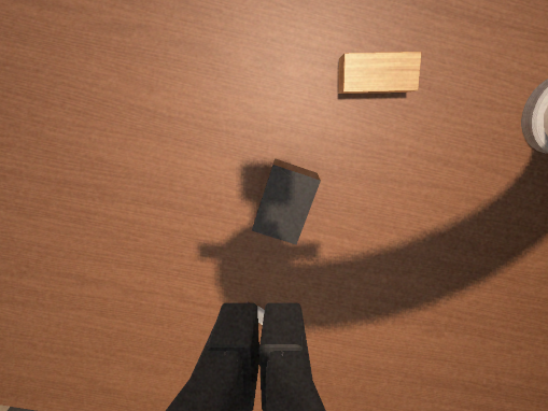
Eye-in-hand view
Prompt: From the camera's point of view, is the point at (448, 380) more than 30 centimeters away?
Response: yep

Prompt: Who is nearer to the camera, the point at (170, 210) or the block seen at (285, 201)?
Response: block seen at (285, 201)

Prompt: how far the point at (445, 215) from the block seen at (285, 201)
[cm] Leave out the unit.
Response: 20.7

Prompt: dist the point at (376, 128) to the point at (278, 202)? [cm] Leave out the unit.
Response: 14.3

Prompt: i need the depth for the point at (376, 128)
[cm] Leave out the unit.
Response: 37.4

